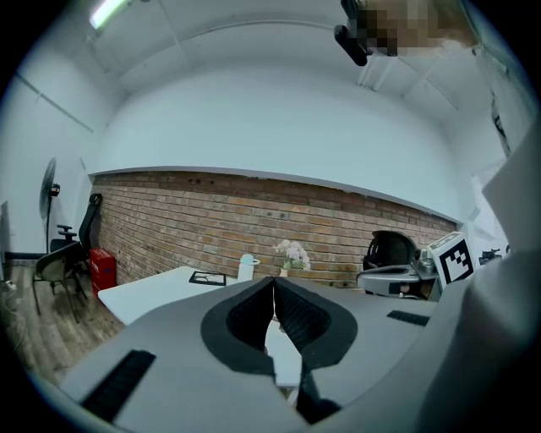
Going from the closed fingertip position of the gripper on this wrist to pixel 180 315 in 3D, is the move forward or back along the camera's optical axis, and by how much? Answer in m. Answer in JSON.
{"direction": "back", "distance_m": 0.065}

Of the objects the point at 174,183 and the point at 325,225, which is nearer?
the point at 325,225

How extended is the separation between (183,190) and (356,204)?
1279 mm

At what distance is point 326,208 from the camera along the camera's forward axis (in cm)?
81.5

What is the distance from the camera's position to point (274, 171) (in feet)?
2.33

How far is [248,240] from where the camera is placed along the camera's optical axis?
31.23 inches

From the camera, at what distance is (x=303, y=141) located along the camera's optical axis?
72.8 centimetres

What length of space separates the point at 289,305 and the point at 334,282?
0.87m

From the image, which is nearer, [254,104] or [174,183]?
[254,104]

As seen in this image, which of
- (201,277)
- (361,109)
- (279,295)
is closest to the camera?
(279,295)

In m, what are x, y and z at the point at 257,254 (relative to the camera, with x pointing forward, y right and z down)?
(0.779, -0.086, 0.248)

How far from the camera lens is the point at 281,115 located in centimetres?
75.7

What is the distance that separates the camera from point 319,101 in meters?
0.77

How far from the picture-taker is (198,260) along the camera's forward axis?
0.78m

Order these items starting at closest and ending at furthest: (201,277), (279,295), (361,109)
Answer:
(279,295)
(201,277)
(361,109)

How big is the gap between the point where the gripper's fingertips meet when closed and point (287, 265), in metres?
0.61

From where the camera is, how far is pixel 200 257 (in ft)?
2.56

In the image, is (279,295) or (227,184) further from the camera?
(227,184)

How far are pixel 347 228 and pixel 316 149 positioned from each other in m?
0.56

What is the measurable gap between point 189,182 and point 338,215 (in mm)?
1107

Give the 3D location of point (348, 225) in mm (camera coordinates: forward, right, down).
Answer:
(795, 530, 67)

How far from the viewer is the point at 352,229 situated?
79.0cm

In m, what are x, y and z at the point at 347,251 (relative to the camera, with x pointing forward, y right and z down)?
(0.769, 0.516, 0.243)

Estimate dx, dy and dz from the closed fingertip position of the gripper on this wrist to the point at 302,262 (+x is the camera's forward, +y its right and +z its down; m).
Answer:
(0.525, 0.154, 0.193)

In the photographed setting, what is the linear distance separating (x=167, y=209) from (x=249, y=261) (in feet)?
2.51

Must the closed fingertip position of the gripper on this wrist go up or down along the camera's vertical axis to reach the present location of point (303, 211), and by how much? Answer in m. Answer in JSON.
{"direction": "up", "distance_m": 0.083}

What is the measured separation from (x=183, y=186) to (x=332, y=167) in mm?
1065
